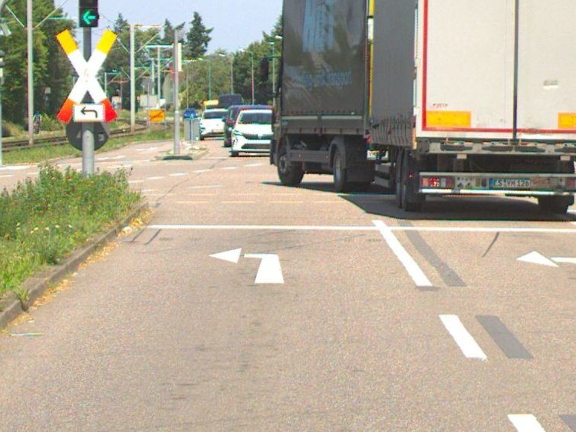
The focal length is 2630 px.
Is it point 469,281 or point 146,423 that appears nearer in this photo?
point 146,423

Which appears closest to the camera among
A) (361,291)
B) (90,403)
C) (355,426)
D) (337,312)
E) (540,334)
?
(355,426)

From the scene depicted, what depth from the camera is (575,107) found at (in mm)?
32539

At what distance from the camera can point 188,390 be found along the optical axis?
1399 centimetres

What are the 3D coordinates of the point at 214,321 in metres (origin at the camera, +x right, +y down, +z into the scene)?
(-0.51, 0.72, 18.30)

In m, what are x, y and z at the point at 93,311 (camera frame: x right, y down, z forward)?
(-1.39, 0.67, 18.84)

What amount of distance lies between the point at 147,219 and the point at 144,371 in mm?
15195

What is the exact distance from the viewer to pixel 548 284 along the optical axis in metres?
22.0

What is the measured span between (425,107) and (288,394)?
2076 cm

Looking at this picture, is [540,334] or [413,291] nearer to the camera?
[540,334]

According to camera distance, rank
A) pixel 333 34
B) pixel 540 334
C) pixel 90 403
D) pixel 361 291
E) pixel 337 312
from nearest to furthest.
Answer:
pixel 90 403, pixel 540 334, pixel 337 312, pixel 361 291, pixel 333 34

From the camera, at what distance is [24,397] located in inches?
532

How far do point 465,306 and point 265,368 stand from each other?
4739mm

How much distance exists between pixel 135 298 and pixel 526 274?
478 centimetres

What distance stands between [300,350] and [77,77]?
769 inches

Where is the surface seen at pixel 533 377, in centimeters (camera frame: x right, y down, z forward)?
(137, 89, 1471)

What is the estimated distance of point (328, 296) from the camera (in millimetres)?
20427

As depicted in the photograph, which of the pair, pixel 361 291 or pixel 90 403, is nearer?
pixel 90 403

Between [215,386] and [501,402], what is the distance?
1642 millimetres

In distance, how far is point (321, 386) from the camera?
1416 cm

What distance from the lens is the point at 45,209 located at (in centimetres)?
2582

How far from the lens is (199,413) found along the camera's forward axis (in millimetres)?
12954

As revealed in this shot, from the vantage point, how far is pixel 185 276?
22.5 meters
